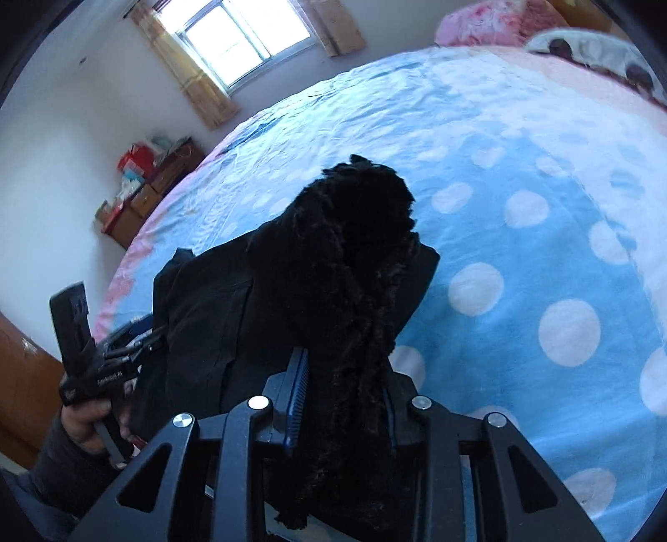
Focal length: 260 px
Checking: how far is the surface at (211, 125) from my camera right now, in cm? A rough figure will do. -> 185 centimeters or so.
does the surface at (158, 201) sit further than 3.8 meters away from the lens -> no
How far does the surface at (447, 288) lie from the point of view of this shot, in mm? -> Approximately 122 millimeters.
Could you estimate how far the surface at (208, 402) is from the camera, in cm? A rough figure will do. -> About 13 centimeters from the camera.
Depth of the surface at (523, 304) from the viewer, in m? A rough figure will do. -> 0.09 meters from the camera.
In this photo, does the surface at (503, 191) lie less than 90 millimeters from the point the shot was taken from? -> no
